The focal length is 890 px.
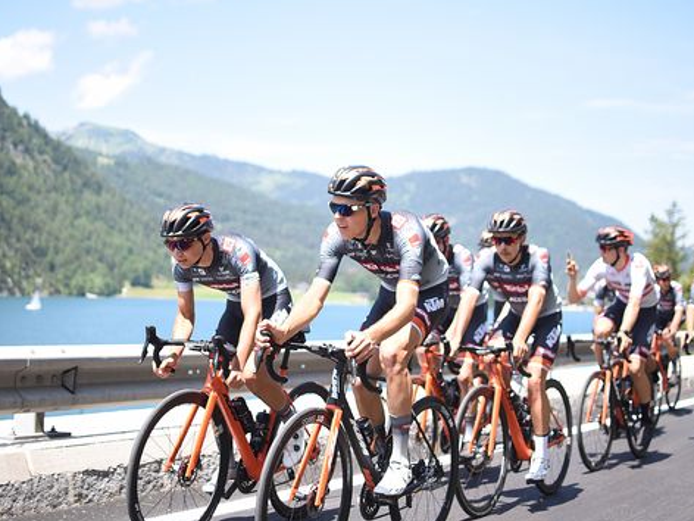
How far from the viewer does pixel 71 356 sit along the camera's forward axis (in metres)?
6.58

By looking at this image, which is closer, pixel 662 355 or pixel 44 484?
pixel 44 484

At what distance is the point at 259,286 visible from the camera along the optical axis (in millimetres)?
6278

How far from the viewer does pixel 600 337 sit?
9905 millimetres

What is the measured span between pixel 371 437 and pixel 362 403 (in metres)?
0.23

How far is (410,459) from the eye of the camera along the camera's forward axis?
5652mm

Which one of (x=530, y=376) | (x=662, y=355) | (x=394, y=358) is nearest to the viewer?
(x=394, y=358)

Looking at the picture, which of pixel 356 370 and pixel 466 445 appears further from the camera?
pixel 466 445

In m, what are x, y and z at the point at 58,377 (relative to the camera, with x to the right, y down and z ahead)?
(-2.12, 0.86, 6.59)

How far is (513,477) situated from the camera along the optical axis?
839cm

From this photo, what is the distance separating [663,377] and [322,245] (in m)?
8.97

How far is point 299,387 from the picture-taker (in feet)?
21.4

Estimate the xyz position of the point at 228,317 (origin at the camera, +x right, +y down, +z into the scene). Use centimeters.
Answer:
(-89, 42, 668)

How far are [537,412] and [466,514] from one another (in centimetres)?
120

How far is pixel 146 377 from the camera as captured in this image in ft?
23.9

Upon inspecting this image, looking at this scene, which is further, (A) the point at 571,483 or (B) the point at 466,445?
(A) the point at 571,483

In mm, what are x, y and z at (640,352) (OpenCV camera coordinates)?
(3313, 1037, 10074)

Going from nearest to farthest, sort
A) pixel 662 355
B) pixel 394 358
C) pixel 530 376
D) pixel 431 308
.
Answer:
pixel 394 358 → pixel 431 308 → pixel 530 376 → pixel 662 355

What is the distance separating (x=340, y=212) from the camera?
217 inches

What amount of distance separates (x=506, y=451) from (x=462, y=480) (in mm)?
671

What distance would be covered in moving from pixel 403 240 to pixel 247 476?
1.92 m

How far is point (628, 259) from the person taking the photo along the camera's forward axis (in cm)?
1003

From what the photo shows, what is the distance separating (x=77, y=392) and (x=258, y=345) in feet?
6.66
